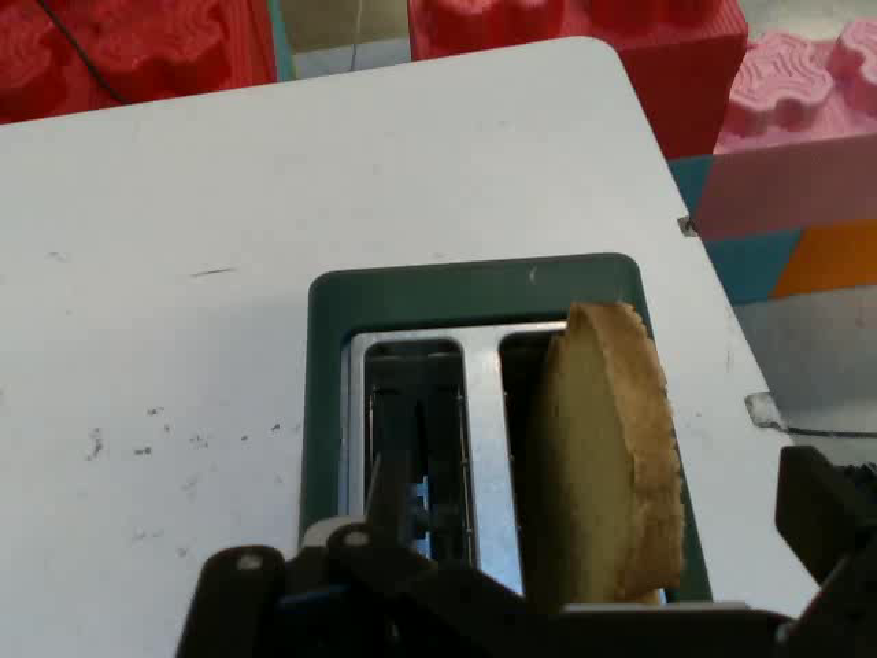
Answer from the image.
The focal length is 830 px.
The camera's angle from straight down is 34 degrees.
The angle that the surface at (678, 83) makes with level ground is 90 degrees.
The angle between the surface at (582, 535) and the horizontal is 81 degrees.
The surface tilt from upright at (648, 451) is 84 degrees.
